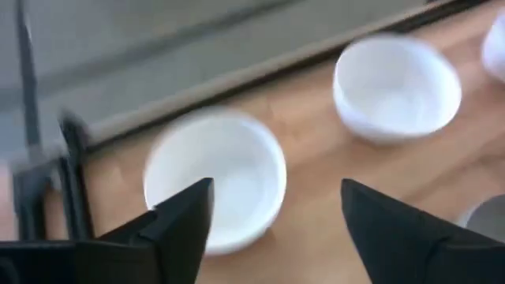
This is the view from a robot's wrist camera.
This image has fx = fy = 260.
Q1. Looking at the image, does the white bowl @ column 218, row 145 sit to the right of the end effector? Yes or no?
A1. No.

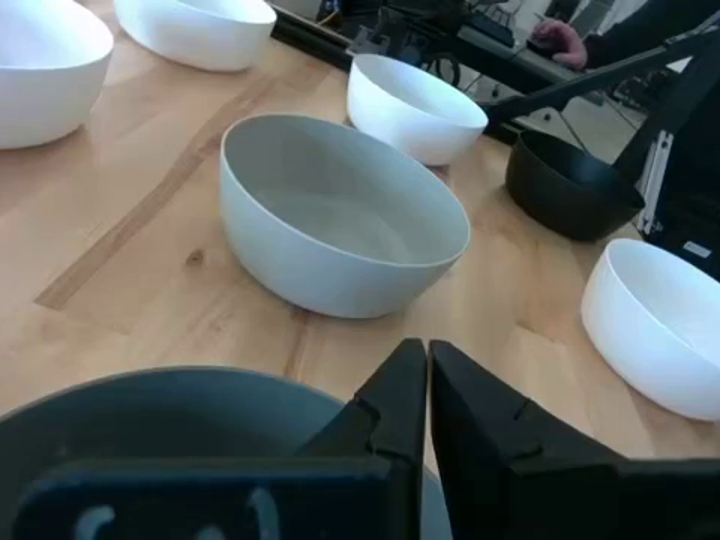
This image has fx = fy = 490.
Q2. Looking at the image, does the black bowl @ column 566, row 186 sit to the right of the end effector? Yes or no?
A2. Yes.

